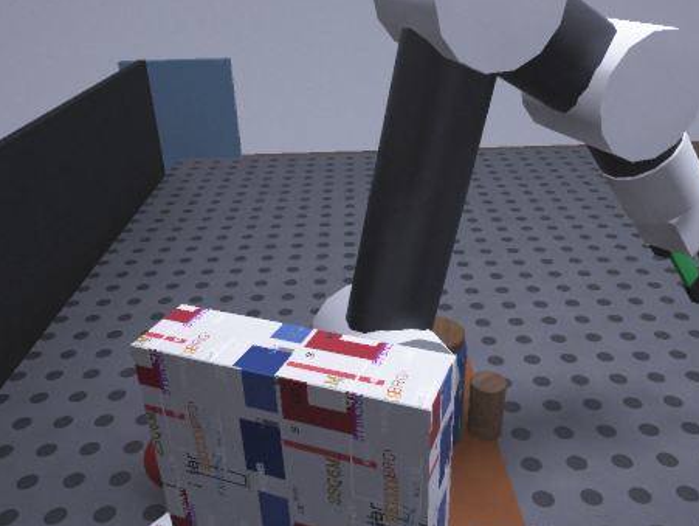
> Work out how far the cylinder at (485, 405) is from the camera's viewpoint.
[A] 14.5 inches
[B] 109.9 inches
[C] 55.9 inches
[D] 28.5 inches
D
> What distance is the box at (301, 481) from the camera at?
[A] 31.3 inches
[B] 15.9 inches
[C] 61.5 inches
B
> Depth check: is the spot at pixel (307, 436) in front of the spot at pixel (518, 173) from the camera's point of view?
[A] No
[B] Yes
B
> the spot at pixel (382, 222) further from lens than the spot at pixel (140, 345)
[A] No
[B] Yes
B
